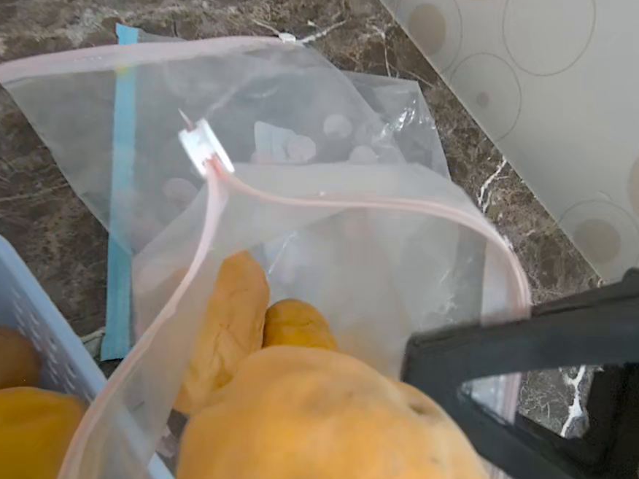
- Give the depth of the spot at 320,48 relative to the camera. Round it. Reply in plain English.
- The camera sees the spot at 320,48 at a depth of 52 cm.
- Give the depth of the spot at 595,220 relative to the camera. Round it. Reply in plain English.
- The camera sees the spot at 595,220 at a depth of 58 cm.
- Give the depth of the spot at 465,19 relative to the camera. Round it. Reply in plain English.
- The camera sees the spot at 465,19 at a depth of 62 cm.
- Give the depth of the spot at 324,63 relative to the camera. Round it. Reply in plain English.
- The camera sees the spot at 324,63 at a depth of 50 cm.
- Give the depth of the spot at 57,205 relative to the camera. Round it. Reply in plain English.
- The camera sees the spot at 57,205 at a depth of 35 cm.
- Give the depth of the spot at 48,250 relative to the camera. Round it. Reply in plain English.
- The camera sees the spot at 48,250 at a depth of 33 cm.
